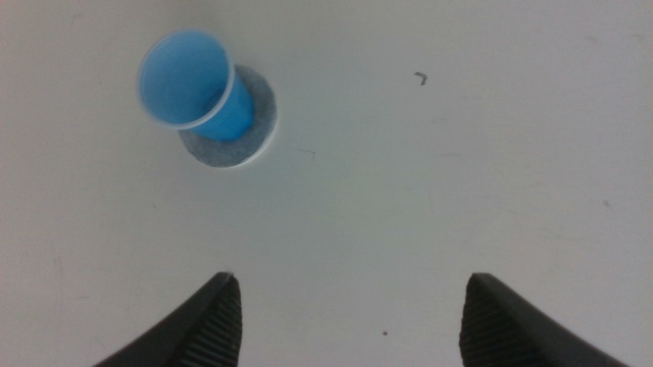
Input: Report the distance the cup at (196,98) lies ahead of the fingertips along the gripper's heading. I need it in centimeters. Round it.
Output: 27 centimeters forward.
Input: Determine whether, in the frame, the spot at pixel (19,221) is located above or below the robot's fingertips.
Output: In the frame, the spot at pixel (19,221) is above the robot's fingertips.
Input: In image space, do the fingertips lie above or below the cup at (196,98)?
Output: The fingertips appear below the cup at (196,98) in the 2D image.
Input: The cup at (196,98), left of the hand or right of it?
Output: Left, as far as I can tell.
